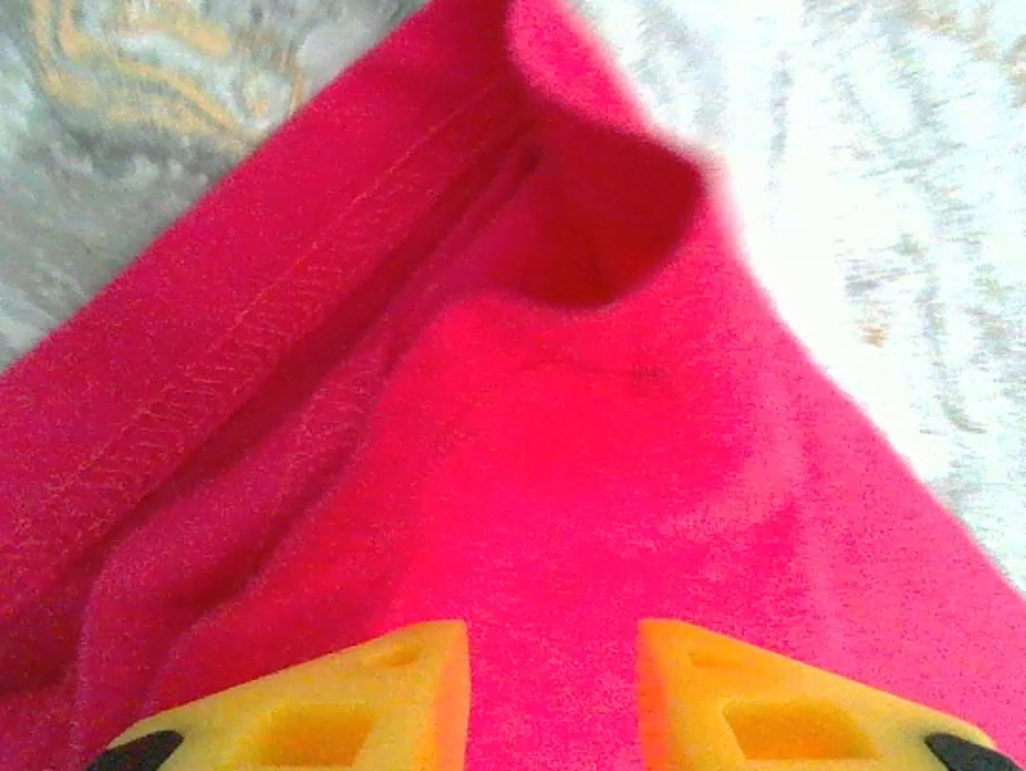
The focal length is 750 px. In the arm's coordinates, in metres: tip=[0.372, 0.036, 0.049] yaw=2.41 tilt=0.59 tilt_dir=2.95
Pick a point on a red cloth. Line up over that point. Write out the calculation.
Red cloth: pixel (453, 362)
Going straight down, the gripper lands at: (453, 572)
Gap right in the picture ≈ 0.002 m
Gap up in the picture ≈ 0.034 m
Picture right, in the arm's axes = (cos(yaw), sin(yaw)) = (cos(2.41), sin(2.41)) = (-0.744, 0.668)
Picture up, in the arm's axes = (-sin(yaw), cos(yaw)) = (-0.668, -0.744)
Move = gap right × picture right + gap up × picture up = 0.002 × (-0.744, 0.668) + 0.034 × (-0.668, -0.744) = (-0.024, -0.024) m
Target = tip + move = (0.372, 0.036) + (-0.024, -0.024) = (0.348, 0.012) m
Distance to move = √((-0.024)² + (-0.024)²) = 0.034 m
Already lined up (within 0.02 m)? 0.034 ≥ 0.02, so no
